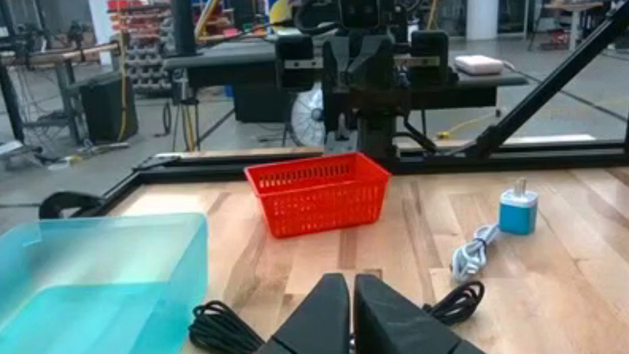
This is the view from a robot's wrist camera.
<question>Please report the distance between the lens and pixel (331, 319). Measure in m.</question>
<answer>0.08 m</answer>
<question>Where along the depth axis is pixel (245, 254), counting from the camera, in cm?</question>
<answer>52 cm</answer>
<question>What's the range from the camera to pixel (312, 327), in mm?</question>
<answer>77 mm</answer>
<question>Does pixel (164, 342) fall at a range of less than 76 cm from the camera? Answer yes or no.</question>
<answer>yes</answer>
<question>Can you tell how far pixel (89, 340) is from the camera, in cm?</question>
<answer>40 cm</answer>
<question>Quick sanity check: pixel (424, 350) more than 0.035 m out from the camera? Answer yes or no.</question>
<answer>yes</answer>
